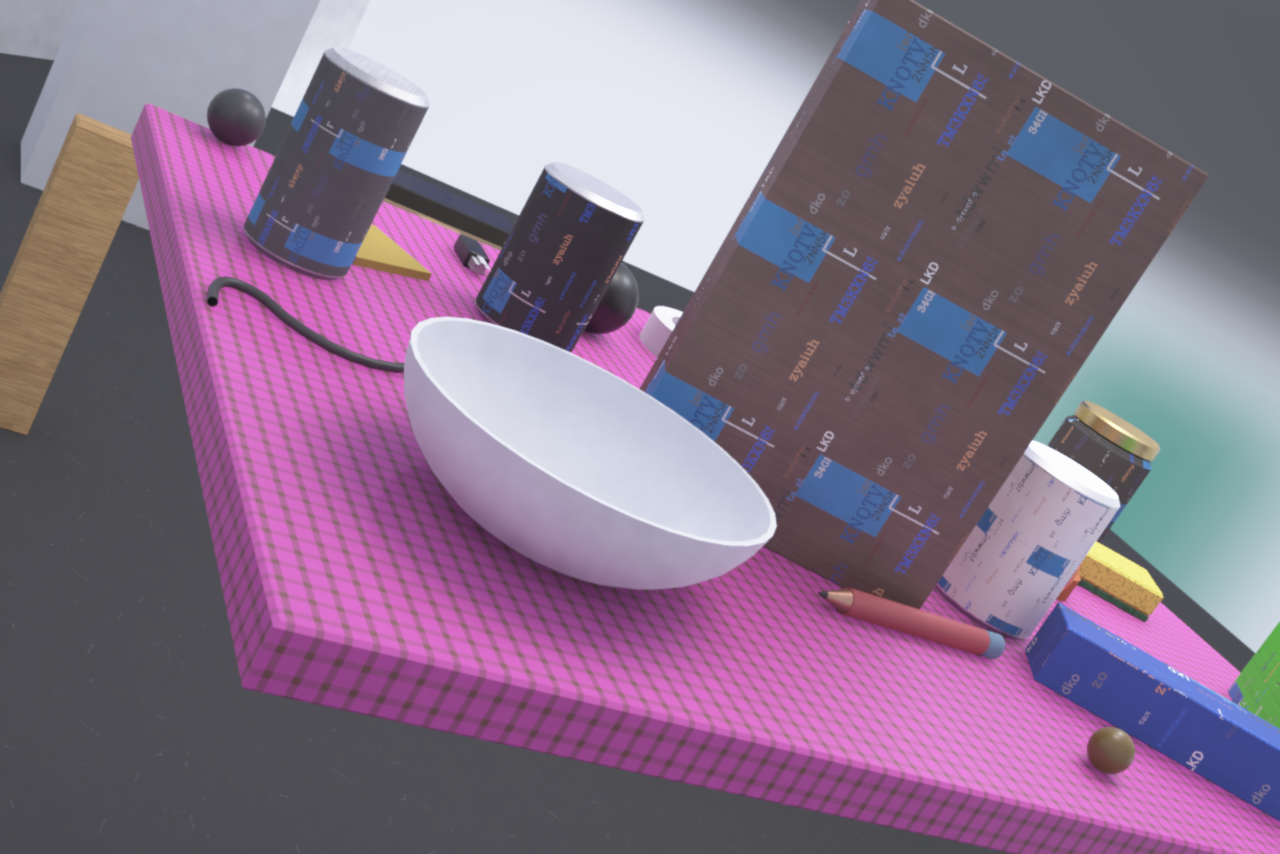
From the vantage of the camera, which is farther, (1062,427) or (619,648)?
(1062,427)

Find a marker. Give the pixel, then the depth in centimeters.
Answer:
(915,622), 81.5 centimeters

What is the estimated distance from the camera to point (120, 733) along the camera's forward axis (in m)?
1.79

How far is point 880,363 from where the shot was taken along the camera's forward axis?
79.7 centimetres

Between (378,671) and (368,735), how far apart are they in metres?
1.60

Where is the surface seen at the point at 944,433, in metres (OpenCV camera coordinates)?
(0.170, 0.004, 0.809)

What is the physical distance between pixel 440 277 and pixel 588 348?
11.6 centimetres

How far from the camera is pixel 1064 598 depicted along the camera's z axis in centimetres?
107.3

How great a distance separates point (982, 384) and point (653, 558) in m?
0.28

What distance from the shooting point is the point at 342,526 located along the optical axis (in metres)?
0.58

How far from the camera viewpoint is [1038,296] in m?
0.79

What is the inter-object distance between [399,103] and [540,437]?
21.5cm

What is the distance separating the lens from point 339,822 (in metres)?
1.85

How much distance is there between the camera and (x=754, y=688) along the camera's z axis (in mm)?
649

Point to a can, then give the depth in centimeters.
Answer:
(559,256), 92.3 centimeters

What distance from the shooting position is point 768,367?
798 millimetres

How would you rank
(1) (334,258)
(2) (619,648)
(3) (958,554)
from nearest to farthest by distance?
(2) (619,648) < (1) (334,258) < (3) (958,554)

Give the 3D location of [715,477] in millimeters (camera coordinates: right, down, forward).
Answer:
(39, 26, 738)

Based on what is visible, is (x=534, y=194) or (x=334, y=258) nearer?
(x=334, y=258)
